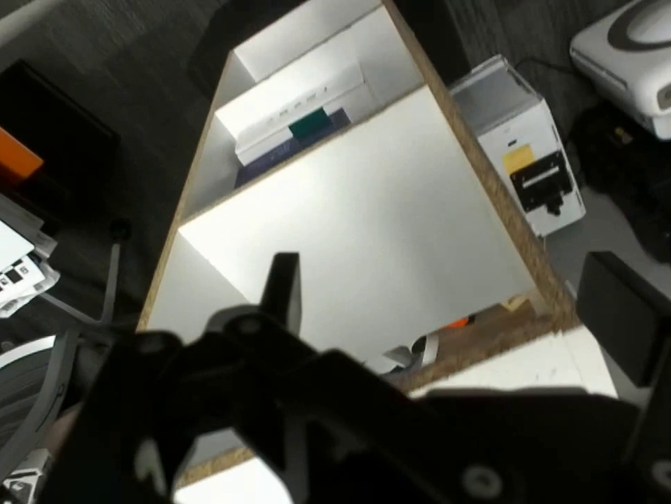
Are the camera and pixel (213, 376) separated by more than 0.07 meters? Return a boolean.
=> true
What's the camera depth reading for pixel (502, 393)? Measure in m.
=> Maybe 0.097 meters.
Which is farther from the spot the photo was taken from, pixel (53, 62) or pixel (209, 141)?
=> pixel (53, 62)
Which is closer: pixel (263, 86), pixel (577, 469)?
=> pixel (577, 469)
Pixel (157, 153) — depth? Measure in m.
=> Pixel (157, 153) sits about 1.354 meters away.
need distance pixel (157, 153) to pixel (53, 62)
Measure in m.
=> Looks like 0.296 meters.
